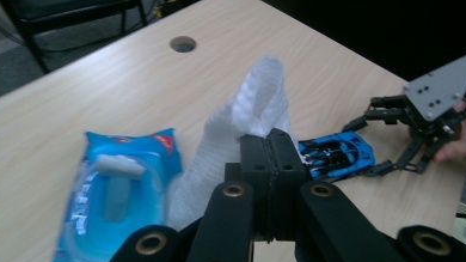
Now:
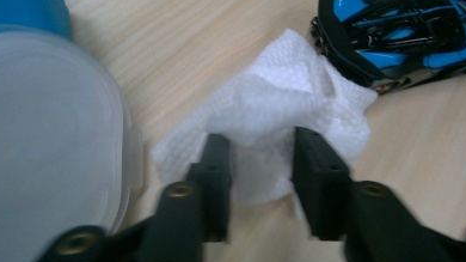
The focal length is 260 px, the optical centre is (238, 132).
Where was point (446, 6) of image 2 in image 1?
[337, 149]
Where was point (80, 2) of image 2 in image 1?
[178, 147]
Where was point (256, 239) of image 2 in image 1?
[256, 253]
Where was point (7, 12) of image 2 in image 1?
[174, 167]
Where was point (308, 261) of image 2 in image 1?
out of view
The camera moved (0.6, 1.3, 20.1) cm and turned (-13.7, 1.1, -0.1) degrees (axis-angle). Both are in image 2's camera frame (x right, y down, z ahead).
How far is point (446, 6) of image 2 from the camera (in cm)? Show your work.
Match in image 1: (337, 149)
Lens distortion: small
Without the rotation = (337, 149) rotated by (13.7, -1.1, 0.1) degrees = (333, 87)
Shift in x = 333 - 446 = -113 px
Pixels from centre = 333 - 238 = 95 px
Depth = (focal length * move right - pixels from centre * move ahead) / shift = (260 * 0.6 - 95 * 20.1) / (-113) = (156 - 1909.5) / (-113) = -1753.5 / (-113) = 15.5 cm
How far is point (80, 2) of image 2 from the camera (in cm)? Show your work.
Match in image 1: (178, 147)
Lens distortion: small
Without the rotation = (178, 147) rotated by (13.7, -1.1, 0.1) degrees = (172, 84)
Shift in x = 172 - 80 = 92 px
Pixels from centre = 172 - 238 = -66 px
Depth = (focal length * move right - pixels from centre * move ahead) / shift = (260 * 0.6 - (-66) * 20.1) / 92 = (156 - (-1326.6)) / 92 = 1482.6 / 92 = 16.1 cm
